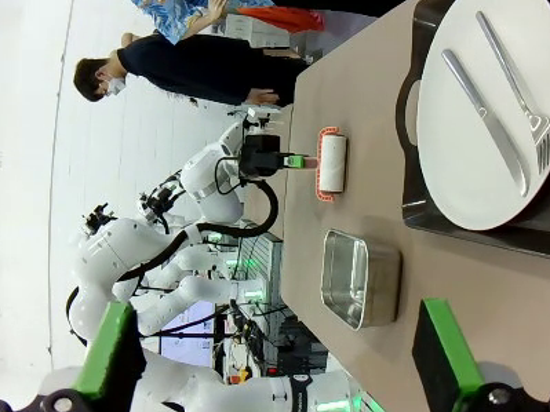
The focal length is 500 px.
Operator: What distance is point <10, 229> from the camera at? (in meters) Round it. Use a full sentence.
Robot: From the viewpoint of this photo, point <10, 229> is 3.8 m away.
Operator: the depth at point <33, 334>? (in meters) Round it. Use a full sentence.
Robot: The distance from the camera to point <33, 334> is 3.9 m.
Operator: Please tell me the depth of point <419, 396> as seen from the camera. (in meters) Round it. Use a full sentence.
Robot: The distance between the camera and point <419, 396> comes out to 0.6 m.
